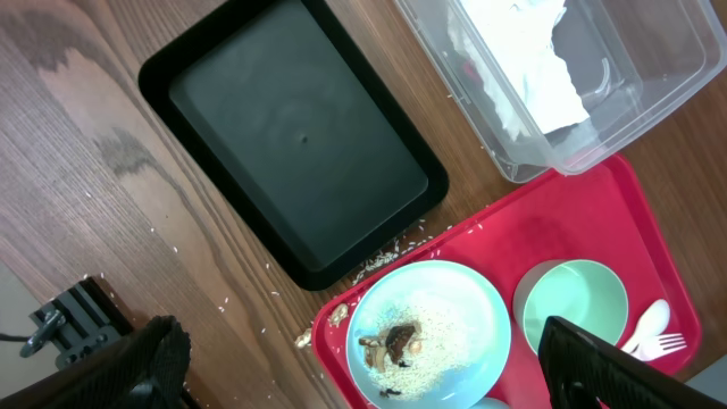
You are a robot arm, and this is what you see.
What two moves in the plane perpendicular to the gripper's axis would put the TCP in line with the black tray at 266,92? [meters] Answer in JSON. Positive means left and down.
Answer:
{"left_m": 0.10, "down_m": -0.01}
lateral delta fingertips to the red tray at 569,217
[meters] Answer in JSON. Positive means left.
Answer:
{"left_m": -0.24}
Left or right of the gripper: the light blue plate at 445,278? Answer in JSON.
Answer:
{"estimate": "right"}
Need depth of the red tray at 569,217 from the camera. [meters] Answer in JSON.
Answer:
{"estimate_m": 0.43}
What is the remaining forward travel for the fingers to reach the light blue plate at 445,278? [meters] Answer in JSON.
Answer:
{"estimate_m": 0.27}
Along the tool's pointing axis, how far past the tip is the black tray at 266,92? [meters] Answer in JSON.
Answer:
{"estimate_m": 0.33}
